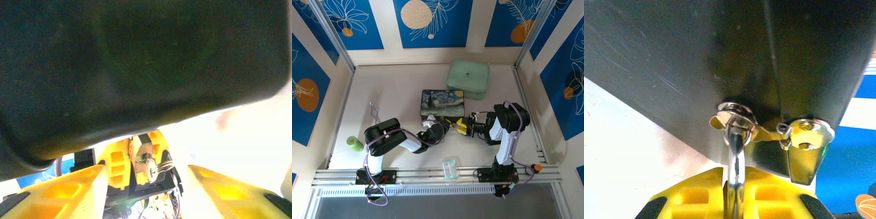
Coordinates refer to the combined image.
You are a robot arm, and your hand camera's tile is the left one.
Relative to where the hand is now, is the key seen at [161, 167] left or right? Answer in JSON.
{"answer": "right"}

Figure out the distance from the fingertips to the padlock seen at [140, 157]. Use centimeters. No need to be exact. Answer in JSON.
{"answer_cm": 4}

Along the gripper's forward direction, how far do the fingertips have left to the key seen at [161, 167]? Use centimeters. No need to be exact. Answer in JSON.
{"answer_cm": 5}

